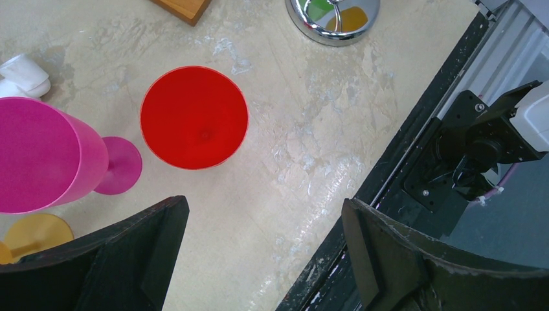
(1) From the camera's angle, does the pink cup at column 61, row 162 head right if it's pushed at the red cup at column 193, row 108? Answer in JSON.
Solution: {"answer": "yes"}
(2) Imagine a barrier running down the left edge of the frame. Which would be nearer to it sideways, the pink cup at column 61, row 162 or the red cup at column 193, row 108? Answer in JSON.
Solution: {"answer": "the pink cup"}
